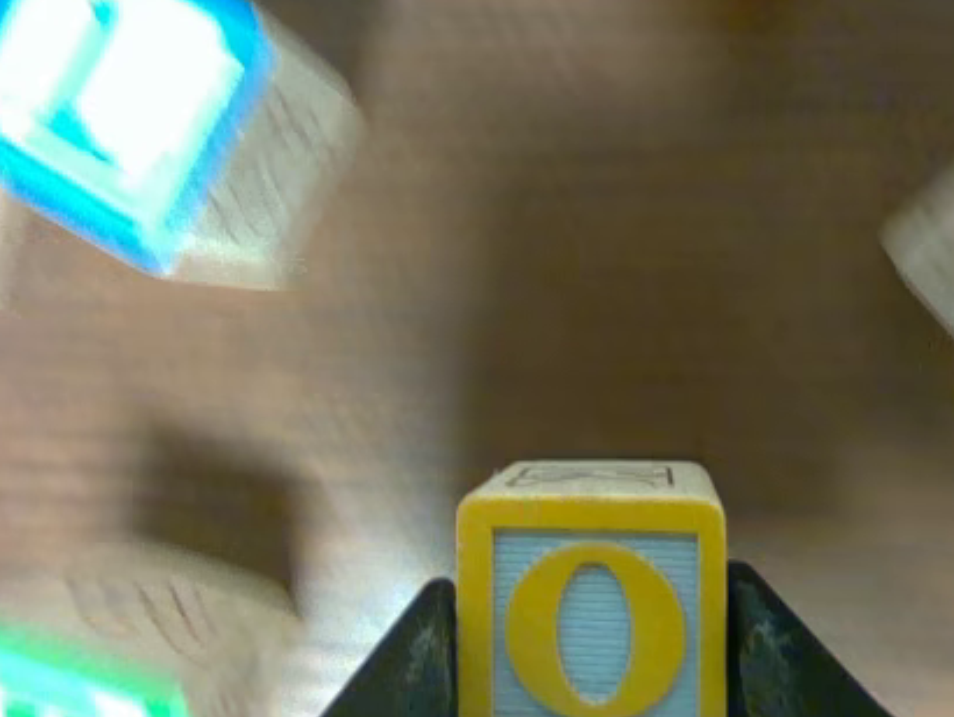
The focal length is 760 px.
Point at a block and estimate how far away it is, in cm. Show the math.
Pixel: (587, 536)
Edges: (457, 614), (724, 614)
Apparent size = 724 - 457 = 267 px
Real size ≈ 2.9 cm
Depth = focal length · real size / apparent size = 760 · 2.9 / 267 = 8.3 cm
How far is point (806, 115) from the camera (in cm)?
10.9
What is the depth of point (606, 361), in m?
0.11
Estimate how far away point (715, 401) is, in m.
0.11
